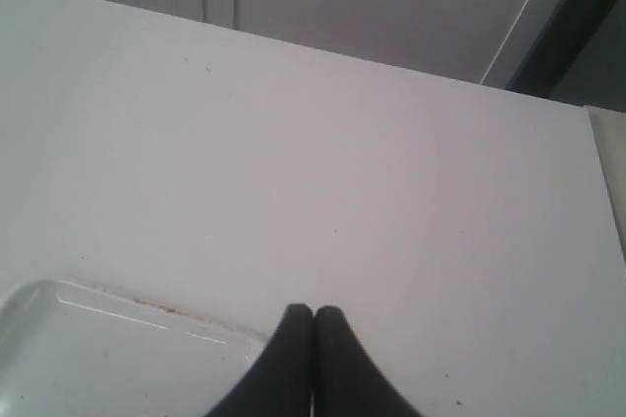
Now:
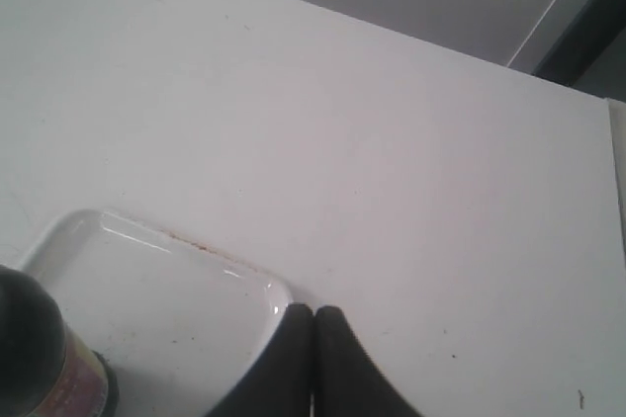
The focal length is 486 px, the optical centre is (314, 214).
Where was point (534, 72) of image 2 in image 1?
[508, 87]
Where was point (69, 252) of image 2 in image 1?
[22, 331]
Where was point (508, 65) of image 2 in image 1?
[482, 82]
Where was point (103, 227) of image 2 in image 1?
[59, 300]
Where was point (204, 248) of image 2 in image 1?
[172, 310]
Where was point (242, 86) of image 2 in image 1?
[206, 131]
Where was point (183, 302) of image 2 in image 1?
[152, 375]
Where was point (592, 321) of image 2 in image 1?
[603, 346]
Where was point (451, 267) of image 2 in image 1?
[444, 302]
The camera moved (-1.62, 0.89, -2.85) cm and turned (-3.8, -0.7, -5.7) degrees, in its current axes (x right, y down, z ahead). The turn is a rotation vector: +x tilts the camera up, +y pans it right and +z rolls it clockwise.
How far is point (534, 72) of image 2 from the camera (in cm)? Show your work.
Match in image 1: (508, 87)
Lens distortion: small
Without the rotation = (508, 87) rotated by (3.8, 0.7, 5.7) degrees = (532, 72)
Disparity in x = 532 - 534 = -2 px, too small to triangulate
Depth ≈ 89.3 cm
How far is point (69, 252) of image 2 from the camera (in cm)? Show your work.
Match in image 1: (22, 331)
Lens distortion: small
Without the rotation = (22, 331) rotated by (3.8, 0.7, 5.7) degrees = (25, 268)
Disparity in x = 25 - 69 = -44 px
Pixels from centre = 25 - 314 = -289 px
Depth = (focal length · move right - pixels from centre · move ahead) / disparity = (486 · (-1.62) - (-289) · (-2.85)) / (-44) = (-787.32 - 823.65) / (-44) = -1610.97 / (-44) = 36.6 cm
